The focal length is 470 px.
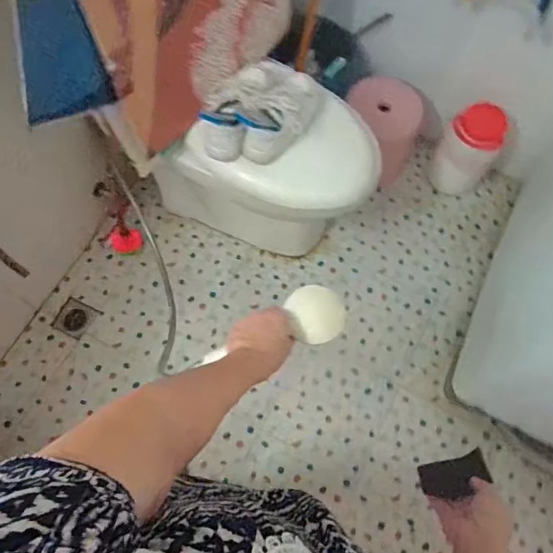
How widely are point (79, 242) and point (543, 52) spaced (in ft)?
4.78

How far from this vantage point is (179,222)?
5.176 feet

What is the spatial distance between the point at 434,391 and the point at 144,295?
0.91 meters

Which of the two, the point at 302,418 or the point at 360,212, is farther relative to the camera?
the point at 360,212

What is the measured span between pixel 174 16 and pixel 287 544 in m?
0.90

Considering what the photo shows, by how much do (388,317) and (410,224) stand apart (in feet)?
1.12

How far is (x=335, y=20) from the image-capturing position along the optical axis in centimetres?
144.4

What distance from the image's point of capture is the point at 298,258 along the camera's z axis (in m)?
1.53

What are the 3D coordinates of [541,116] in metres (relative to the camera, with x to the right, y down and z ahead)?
(0.790, -0.473, 1.423)

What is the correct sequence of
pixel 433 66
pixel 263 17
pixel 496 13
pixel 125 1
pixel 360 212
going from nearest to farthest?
pixel 125 1, pixel 263 17, pixel 496 13, pixel 433 66, pixel 360 212

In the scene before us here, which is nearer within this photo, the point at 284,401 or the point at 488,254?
the point at 284,401

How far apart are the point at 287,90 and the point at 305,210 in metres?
0.29

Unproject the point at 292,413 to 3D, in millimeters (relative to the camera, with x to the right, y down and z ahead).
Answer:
(47, 390, 1321)

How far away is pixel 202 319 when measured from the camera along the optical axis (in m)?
1.45

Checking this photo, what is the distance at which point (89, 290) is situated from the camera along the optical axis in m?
1.48

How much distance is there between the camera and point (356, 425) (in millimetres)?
1326

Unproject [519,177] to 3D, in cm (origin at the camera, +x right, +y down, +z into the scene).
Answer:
(76.4, -30.6, 149.4)

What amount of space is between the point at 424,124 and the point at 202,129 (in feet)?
2.53

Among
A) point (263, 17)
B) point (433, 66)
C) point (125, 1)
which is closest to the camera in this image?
point (125, 1)

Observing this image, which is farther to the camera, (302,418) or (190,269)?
(190,269)

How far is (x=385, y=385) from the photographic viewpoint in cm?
137.2

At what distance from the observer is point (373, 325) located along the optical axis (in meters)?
1.45

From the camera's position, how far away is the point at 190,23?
3.030 ft
